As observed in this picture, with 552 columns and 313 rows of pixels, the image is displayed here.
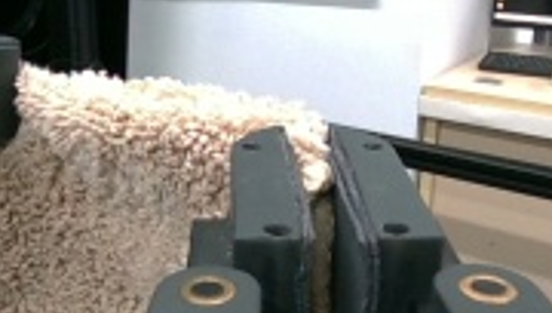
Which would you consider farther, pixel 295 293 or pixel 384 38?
pixel 384 38

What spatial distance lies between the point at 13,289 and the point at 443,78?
4.249 ft

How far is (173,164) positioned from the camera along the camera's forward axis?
13.6 cm

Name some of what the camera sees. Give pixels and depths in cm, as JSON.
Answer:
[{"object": "towel", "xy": [105, 216], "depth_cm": 16.1}]

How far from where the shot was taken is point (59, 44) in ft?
4.69

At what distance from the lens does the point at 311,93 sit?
57.89 inches

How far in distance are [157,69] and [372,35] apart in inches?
23.91

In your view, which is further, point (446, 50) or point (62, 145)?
point (446, 50)

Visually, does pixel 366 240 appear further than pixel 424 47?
No

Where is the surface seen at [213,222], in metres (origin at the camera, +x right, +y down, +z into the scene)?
(-0.010, 0.010, 0.106)

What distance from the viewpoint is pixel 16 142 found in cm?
16.6

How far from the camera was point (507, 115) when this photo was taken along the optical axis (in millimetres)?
1248

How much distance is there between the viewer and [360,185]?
9.2 cm

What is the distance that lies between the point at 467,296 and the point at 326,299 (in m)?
0.03

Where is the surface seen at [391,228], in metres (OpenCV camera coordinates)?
(0.014, 0.009, 0.082)

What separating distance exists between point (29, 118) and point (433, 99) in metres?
1.22

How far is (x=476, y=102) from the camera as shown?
4.222 ft

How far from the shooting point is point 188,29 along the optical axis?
5.300 feet
